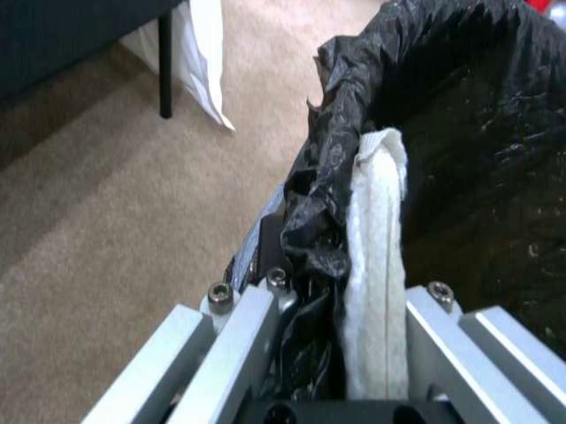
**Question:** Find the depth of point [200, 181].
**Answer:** 57.4 centimetres

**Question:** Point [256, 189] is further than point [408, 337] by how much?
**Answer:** 52.0 centimetres

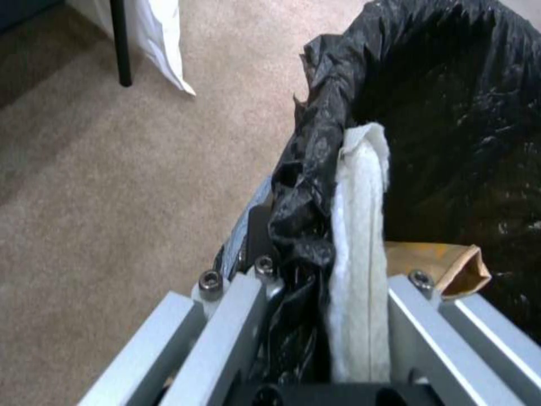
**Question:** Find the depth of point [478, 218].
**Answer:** 20.0 centimetres

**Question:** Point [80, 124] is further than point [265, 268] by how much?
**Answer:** 43.0 centimetres

